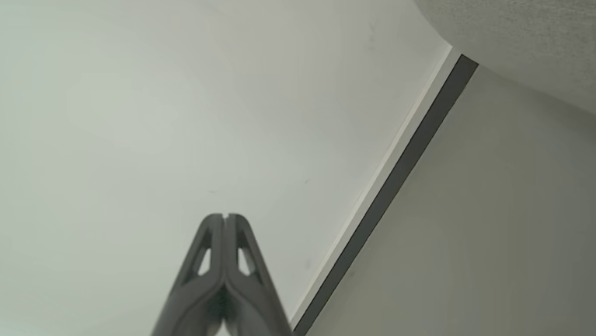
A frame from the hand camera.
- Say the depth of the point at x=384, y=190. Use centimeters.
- I'd estimate 85.1 centimeters.
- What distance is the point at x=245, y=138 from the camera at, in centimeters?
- Depth: 72.9 centimeters.
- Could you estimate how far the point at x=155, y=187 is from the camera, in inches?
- 28.8 inches.
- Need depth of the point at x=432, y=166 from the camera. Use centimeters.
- The camera is 79.5 centimeters from the point at x=432, y=166.
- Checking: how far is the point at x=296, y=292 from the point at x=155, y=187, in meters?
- Approximately 0.458 meters.
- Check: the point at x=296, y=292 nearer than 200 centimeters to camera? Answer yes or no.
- yes
